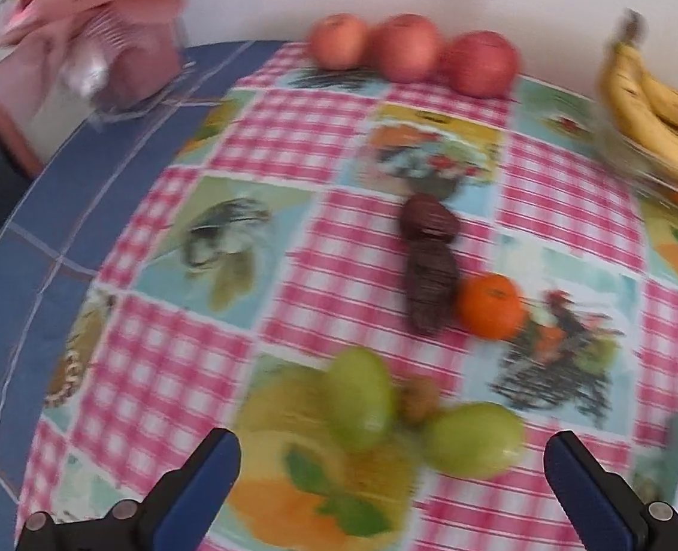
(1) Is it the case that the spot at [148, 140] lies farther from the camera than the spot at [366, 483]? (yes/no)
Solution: Yes
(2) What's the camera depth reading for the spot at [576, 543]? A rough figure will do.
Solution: Approx. 0.13 m
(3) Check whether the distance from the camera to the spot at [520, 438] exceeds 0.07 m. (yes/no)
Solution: Yes
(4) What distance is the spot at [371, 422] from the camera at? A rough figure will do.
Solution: Approx. 0.16 m
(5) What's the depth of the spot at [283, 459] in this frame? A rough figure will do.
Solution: Approx. 0.18 m
